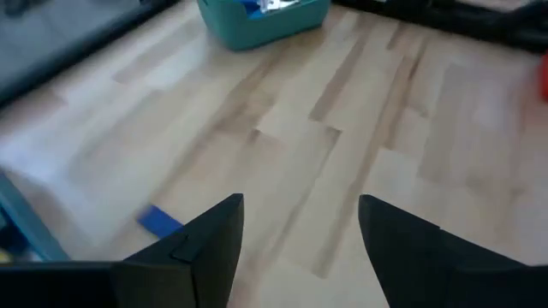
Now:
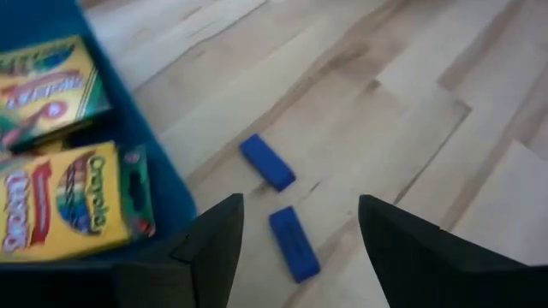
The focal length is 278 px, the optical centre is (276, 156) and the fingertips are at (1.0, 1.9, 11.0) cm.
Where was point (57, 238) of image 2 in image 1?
out of view
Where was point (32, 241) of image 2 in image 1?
out of view
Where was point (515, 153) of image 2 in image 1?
[382, 156]
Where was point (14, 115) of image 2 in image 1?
out of view
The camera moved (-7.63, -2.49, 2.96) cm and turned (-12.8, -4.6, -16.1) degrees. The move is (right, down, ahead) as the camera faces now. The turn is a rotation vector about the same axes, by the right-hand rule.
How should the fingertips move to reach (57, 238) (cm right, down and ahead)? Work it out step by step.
Match in image 1: out of view, so can't triangulate
Depth: about 16.8 cm
Right of the camera: about -13.4 cm
Down from the camera: about 5.0 cm
Offset = (right, down, depth) - fingertips = (-13.4, 5.0, 16.8) - (1.0, 1.9, 11.0) = (-14.4, 3.1, 5.8) cm
Between the fingers? no
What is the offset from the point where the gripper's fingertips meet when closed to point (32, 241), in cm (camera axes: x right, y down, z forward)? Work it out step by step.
Match in image 1: out of view, so can't triangulate
Depth: about 16.5 cm
Right of the camera: about -14.7 cm
Down from the camera: about 5.1 cm
Offset = (right, down, depth) - fingertips = (-14.7, 5.1, 16.5) - (1.0, 1.9, 11.0) = (-15.7, 3.2, 5.5) cm
Between the fingers? no
